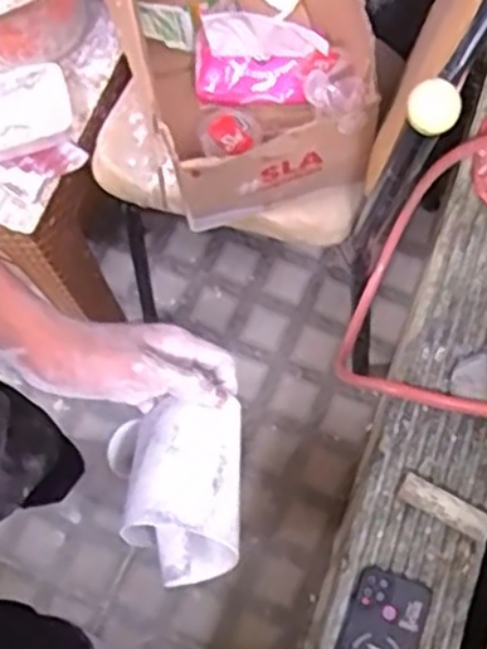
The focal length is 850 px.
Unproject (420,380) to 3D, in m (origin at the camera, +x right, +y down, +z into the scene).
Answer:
(0.206, 0.065, 0.976)

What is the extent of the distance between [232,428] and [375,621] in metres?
0.422

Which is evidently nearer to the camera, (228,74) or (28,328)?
(28,328)

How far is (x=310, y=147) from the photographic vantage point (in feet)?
3.160

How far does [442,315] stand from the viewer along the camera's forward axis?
3.264 ft

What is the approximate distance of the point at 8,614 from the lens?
999 millimetres

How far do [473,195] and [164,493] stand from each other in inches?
26.25

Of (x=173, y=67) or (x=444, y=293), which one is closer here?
(x=444, y=293)

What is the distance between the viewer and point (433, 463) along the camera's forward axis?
939 millimetres

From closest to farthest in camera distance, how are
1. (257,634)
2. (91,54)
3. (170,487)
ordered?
(170,487), (91,54), (257,634)

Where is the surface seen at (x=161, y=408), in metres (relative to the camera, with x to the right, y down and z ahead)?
(-0.055, 0.057, 0.579)

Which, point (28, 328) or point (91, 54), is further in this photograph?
point (91, 54)

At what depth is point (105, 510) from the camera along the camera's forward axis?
59.35 inches

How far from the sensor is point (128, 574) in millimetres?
1458

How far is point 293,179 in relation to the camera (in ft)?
3.321

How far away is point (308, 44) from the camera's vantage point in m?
1.032

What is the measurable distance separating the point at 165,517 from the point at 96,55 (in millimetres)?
871

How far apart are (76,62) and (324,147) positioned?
0.436 meters

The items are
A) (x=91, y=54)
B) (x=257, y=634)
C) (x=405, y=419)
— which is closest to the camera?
(x=405, y=419)

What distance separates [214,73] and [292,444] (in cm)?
69.7

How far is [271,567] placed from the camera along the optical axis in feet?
4.674

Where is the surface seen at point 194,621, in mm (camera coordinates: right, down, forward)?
(-82, 502, 1423)

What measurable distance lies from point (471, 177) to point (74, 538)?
910mm
